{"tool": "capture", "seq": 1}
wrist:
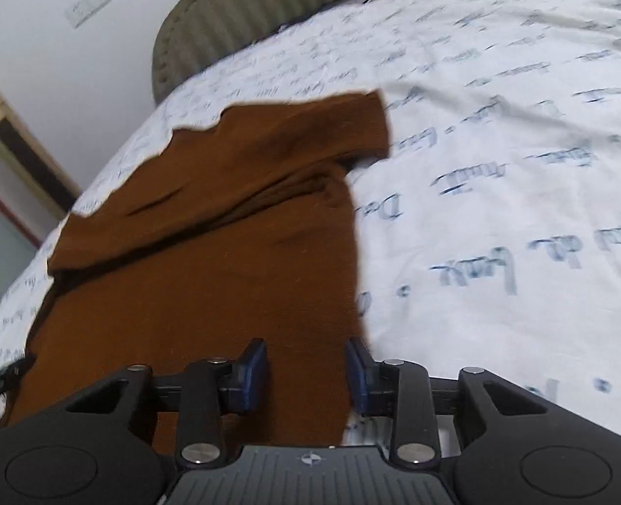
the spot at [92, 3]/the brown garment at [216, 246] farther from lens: spot at [92, 3]
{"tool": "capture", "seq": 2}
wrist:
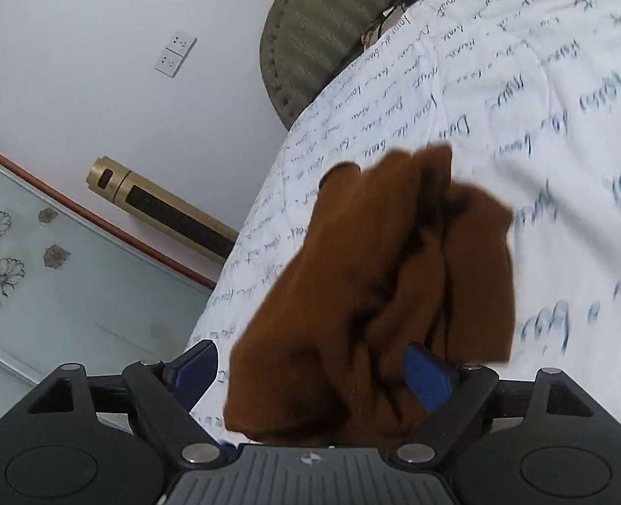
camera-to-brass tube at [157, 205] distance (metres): 1.129
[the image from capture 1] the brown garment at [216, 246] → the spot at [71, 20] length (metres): 1.322
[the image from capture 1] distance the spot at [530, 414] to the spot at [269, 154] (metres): 0.279
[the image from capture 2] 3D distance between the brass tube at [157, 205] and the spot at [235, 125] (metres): 0.410
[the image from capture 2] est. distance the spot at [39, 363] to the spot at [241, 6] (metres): 1.312
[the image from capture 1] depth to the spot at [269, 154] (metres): 0.300
